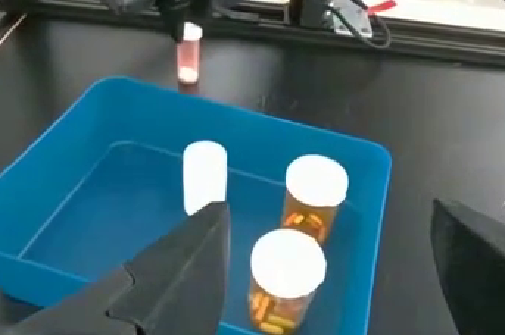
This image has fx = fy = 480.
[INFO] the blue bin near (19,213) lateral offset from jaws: left 8.0 in
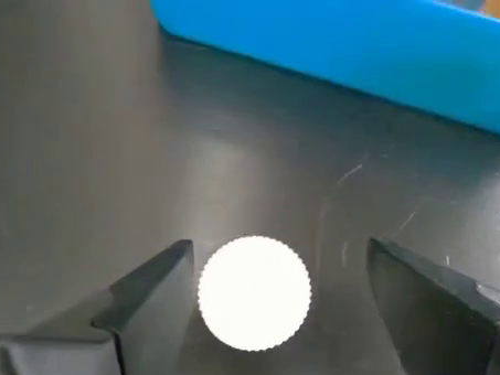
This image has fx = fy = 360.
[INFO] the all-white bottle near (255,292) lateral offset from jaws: left 0.4 in
